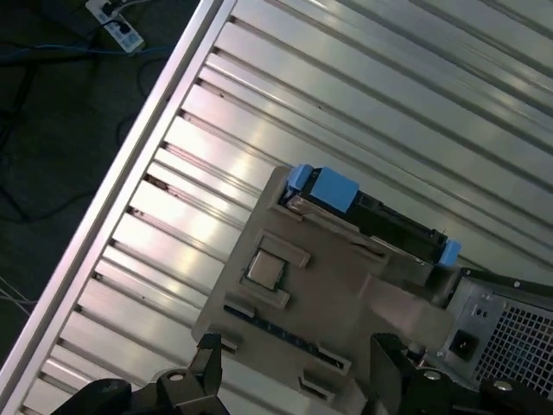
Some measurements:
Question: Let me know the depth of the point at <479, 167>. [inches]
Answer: 15.1

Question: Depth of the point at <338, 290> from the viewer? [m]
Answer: 0.367

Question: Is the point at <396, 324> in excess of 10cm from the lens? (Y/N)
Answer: Y.

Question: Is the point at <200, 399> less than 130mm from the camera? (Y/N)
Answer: Y.

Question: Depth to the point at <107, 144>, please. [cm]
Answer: 120.0

